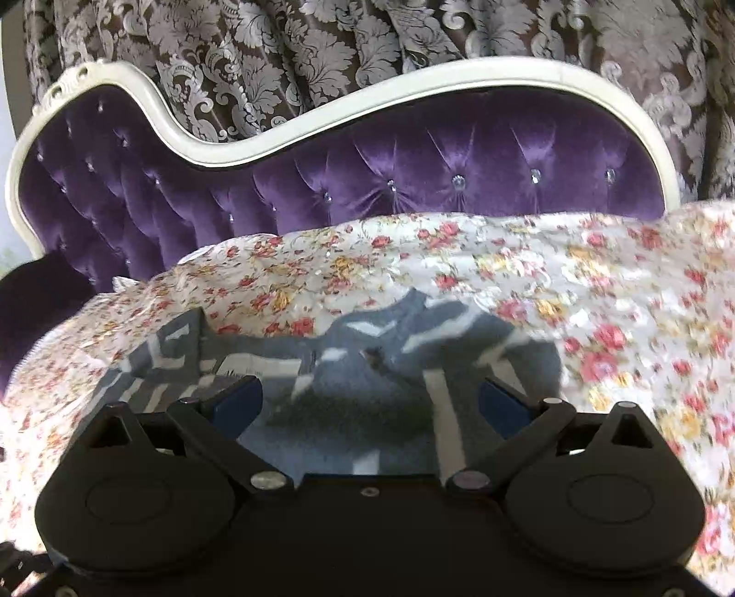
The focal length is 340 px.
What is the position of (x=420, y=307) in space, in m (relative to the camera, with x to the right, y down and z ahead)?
(0.037, 0.006, 0.255)

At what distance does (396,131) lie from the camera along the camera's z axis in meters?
0.381

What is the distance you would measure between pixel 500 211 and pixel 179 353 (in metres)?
0.376

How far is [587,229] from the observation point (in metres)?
0.310

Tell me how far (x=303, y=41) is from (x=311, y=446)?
0.477 meters

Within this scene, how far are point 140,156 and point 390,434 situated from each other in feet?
2.160

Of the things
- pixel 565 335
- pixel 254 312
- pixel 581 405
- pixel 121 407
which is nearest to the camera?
pixel 121 407

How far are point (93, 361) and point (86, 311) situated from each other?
0.273 meters

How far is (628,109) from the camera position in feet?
0.936

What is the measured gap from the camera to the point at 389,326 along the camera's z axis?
24.9 centimetres

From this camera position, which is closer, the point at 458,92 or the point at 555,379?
the point at 555,379

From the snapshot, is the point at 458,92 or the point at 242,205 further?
the point at 242,205

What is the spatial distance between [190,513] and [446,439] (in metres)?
0.140

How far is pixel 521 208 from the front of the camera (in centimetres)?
37.0

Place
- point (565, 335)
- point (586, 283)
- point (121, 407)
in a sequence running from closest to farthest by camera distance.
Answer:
point (121, 407) → point (565, 335) → point (586, 283)

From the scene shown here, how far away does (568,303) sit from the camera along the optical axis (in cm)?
23.1

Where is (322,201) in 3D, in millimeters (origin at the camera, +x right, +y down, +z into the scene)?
(-66, -132, 449)

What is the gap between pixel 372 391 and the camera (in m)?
0.197

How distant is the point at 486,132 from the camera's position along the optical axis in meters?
0.345

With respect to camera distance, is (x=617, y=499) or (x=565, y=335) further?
(x=565, y=335)

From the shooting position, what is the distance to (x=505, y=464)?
0.198 ft

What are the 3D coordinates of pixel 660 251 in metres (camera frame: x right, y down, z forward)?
(0.288, -0.047, 0.248)

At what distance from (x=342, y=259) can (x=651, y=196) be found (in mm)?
403
